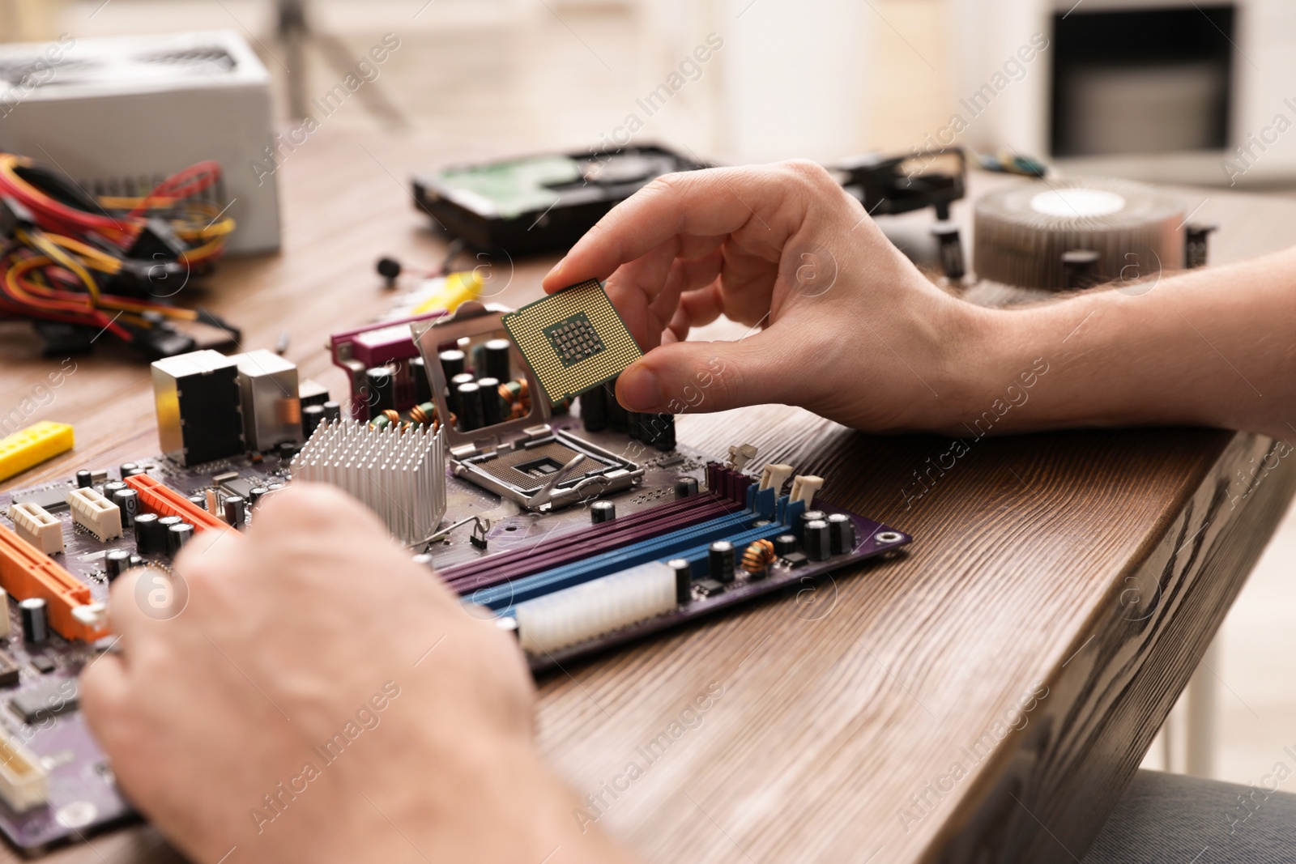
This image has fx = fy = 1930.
Has the cpu socket got more than 70 inches of space between it and the camera? no
I want to know how far the cpu processor chip is from the camera. roughly 27.6 inches
From the camera, how far is the spot at pixel column 101, row 513? roughly 25.6 inches
Compute the depth of the blue ram slot located at column 643, row 553 in camera coordinates. roughly 25.1 inches
Find the distance between the blue ram slot located at column 643, row 553 and the cpu socket located at column 522, row 438. roughly 4.4 inches
How far back from the lens is the spot at pixel column 494, row 694? roughly 21.1 inches
From this vantage point, how far off is the spot at pixel column 843, row 623? roughly 24.4 inches
